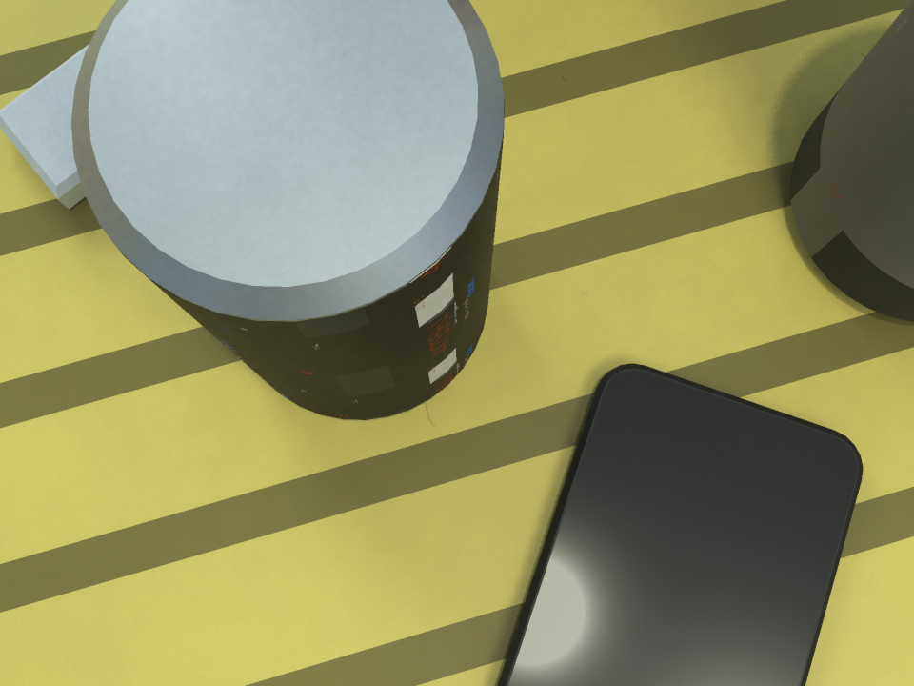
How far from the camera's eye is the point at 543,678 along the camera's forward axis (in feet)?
0.810

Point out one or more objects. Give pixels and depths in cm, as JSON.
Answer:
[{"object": "can", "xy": [304, 182], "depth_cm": 15.2}]

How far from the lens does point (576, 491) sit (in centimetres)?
25.6

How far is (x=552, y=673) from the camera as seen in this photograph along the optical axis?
247 millimetres

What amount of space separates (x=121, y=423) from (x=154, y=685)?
2.58 inches

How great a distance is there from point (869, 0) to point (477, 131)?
0.188m

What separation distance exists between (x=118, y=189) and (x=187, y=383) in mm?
124

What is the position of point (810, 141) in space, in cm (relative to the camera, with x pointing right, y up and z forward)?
(8.9, 5.1, 26.1)

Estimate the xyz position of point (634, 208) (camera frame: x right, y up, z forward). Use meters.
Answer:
(0.047, 0.036, 0.279)

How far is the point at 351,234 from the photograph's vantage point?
0.494ft

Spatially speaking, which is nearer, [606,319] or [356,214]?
[356,214]

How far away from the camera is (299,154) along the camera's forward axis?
0.153 m

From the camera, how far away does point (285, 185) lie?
15.2cm

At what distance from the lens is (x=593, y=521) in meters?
0.254

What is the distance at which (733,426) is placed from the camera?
259 mm

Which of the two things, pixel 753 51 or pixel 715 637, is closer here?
pixel 715 637

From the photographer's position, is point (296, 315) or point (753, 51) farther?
point (753, 51)
